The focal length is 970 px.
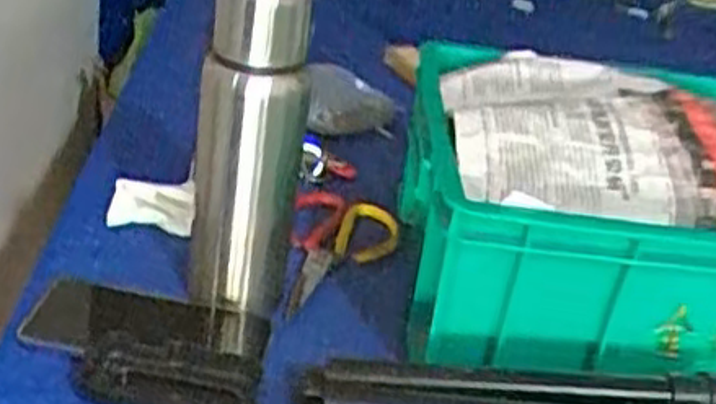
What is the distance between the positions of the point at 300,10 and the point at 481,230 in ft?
0.558

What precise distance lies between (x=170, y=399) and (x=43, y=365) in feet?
0.278

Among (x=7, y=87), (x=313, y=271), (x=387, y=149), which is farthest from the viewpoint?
(x=7, y=87)

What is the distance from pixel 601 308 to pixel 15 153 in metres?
0.933

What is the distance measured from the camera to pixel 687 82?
78.8 cm

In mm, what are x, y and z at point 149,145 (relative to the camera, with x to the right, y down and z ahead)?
(-255, -69, 1168)

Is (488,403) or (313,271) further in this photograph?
(313,271)

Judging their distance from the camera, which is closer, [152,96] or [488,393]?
[488,393]

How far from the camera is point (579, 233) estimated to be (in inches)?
22.91

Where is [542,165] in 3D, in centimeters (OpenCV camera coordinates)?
(12.0, -2.4, 63.9)

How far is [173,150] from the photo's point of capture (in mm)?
1130

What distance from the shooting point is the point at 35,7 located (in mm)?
1289

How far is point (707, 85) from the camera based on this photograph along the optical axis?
0.790 metres

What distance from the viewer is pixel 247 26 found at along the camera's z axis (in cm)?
58.1

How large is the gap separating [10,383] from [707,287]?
434mm

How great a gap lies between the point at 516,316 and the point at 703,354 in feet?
0.414

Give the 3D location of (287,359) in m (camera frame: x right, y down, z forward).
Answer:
(-0.046, 0.104, 0.636)

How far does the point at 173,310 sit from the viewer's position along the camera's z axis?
0.676 m

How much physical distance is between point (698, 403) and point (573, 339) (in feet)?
0.281

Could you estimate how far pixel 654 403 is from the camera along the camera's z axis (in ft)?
1.920

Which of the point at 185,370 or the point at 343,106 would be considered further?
the point at 343,106

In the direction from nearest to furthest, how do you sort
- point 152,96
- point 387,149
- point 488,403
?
1. point 488,403
2. point 387,149
3. point 152,96

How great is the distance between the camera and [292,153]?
0.649 metres
